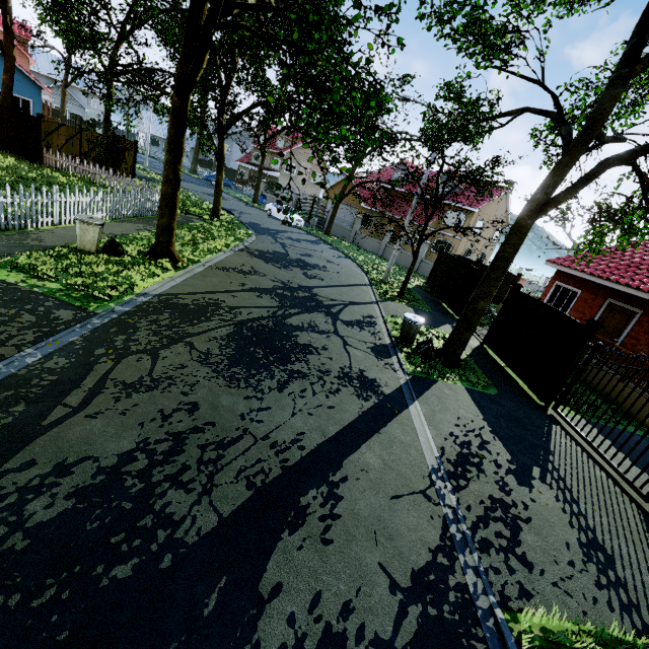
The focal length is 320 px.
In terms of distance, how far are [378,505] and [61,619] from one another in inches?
136

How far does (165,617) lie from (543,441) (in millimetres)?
7781

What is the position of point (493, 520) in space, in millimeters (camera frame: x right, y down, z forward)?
(2545, 2957, 4891)

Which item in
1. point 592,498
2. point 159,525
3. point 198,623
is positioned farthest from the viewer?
point 592,498

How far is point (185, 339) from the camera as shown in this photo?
6.84 metres

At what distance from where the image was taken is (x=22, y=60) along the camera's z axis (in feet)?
113

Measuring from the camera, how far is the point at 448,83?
1449cm

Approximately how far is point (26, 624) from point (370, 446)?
4367 millimetres

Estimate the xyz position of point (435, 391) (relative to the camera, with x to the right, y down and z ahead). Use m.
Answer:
(2.79, 1.69, 8.15)

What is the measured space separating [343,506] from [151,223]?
14.3 metres

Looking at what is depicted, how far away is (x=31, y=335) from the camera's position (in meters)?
5.49

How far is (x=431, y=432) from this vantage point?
21.5ft

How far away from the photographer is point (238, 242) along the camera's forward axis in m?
16.4

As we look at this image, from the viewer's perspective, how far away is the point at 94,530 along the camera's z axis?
320 cm

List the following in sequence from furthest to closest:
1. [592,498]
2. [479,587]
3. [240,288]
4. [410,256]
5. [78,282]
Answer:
[410,256] > [240,288] > [78,282] > [592,498] > [479,587]

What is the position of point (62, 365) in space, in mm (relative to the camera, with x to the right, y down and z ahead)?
(-4112, 644, 5090)

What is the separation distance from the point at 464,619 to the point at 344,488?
1.87 meters

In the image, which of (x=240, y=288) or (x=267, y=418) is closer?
(x=267, y=418)

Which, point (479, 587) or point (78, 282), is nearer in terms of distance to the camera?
point (479, 587)

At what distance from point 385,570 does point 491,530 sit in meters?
1.98

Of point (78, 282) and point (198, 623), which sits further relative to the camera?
point (78, 282)

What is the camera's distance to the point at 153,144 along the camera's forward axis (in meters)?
62.2

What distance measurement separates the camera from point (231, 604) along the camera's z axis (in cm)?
300
